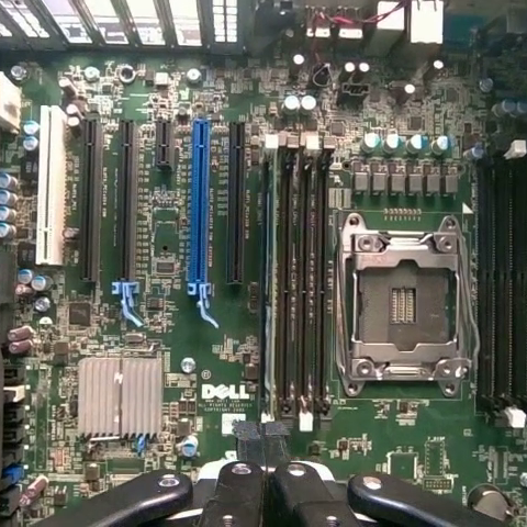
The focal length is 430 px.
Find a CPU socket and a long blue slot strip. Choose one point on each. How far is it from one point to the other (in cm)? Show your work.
CPU socket: at (400, 296), depth ≈ 24.6 cm
Long blue slot strip: at (198, 282), depth ≈ 23.6 cm
Gap across the image ≈ 11.4 cm
Depth gap = 24.6 - 23.6 = 1.0 cm
Straight-line distance = √(gap across the image² + depth gap²) = √(11.4² + 1.0²) = 11.4 cm
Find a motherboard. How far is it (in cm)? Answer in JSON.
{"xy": [290, 306], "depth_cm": 24.4}
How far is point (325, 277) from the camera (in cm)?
24.5
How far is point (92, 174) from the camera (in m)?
0.236
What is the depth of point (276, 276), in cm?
24.3
